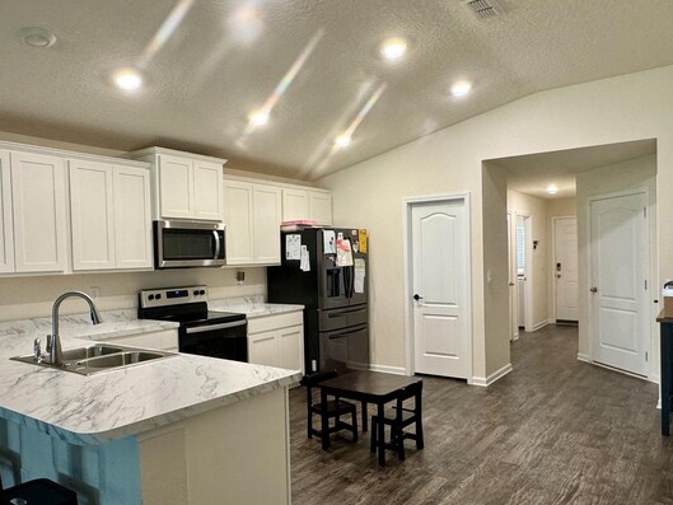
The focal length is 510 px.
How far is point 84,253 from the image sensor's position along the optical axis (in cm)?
374

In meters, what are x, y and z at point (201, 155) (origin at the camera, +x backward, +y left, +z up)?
(-4.56, 1.19, 0.85)

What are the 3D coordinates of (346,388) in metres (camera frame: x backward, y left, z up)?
(-3.38, -0.07, -0.91)

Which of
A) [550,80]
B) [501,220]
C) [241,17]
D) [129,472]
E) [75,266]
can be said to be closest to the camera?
[129,472]

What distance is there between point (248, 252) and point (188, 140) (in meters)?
1.24

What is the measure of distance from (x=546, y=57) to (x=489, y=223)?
176 cm

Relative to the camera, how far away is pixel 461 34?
351 centimetres

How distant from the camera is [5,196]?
131 inches

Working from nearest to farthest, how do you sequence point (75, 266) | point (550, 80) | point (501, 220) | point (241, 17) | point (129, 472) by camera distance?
point (129, 472) → point (241, 17) → point (75, 266) → point (550, 80) → point (501, 220)

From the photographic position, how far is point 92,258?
3782 mm

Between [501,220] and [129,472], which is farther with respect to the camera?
[501,220]

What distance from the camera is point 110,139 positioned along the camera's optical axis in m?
4.11

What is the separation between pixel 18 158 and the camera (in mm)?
3402

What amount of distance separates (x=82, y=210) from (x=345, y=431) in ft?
8.39

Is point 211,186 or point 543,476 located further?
point 211,186

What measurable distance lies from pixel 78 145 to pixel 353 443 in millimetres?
3139

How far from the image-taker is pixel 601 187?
573 cm

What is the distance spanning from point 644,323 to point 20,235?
5628 mm

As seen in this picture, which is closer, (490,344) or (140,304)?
(140,304)

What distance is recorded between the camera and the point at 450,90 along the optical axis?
14.5 feet

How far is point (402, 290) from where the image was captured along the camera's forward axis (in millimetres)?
5667

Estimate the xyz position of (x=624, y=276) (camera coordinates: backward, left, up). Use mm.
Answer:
(-5479, -3126, -264)

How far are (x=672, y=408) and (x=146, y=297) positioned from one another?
4.43 m
